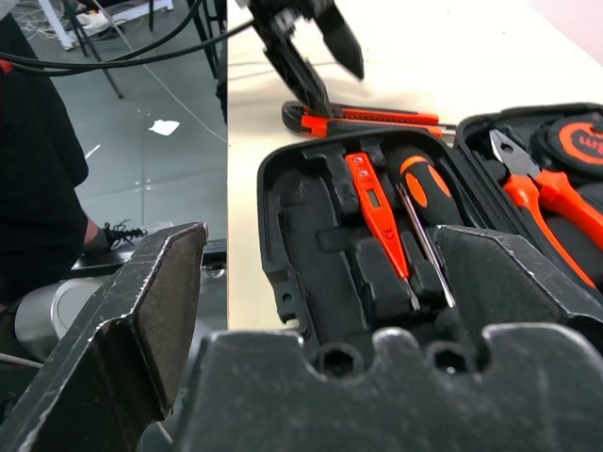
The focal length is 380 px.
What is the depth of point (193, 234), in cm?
9.1
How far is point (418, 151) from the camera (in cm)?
27.7
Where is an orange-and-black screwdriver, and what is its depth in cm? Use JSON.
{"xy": [411, 169], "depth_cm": 25.8}
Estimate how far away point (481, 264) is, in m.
0.080
